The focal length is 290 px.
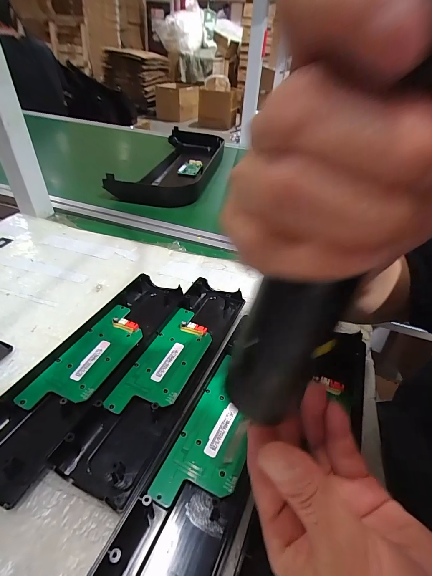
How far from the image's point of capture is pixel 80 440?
22.8cm

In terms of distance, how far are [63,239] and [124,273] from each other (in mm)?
137

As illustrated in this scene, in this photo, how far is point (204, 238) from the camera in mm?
514

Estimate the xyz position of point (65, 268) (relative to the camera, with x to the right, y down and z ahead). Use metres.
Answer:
(-0.211, -0.027, 0.407)

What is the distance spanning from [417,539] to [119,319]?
11.20 inches

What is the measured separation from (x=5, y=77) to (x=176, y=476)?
0.550m

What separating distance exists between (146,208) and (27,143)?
0.706 feet

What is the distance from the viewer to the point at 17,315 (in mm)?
333

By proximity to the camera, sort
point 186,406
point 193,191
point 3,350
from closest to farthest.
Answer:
1. point 186,406
2. point 3,350
3. point 193,191

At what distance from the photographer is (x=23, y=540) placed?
0.182 m

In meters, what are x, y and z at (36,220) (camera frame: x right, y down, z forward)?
(-0.314, -0.118, 0.509)

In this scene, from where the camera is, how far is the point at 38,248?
0.440 metres

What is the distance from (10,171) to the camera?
18.87 inches

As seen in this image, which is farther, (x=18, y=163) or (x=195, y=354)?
(x=18, y=163)

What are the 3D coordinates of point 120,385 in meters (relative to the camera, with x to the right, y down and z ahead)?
(-0.087, 0.090, 0.261)

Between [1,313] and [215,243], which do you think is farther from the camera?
[215,243]

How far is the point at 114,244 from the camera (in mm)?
463

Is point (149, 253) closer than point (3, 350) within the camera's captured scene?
No

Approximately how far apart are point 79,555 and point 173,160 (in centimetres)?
86.8

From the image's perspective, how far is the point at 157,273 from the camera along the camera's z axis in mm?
413

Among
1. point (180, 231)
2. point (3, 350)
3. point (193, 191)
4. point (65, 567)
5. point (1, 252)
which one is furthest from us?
point (193, 191)

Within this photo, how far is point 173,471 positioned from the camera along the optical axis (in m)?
0.210

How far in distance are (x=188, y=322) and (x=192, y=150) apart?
0.812 m
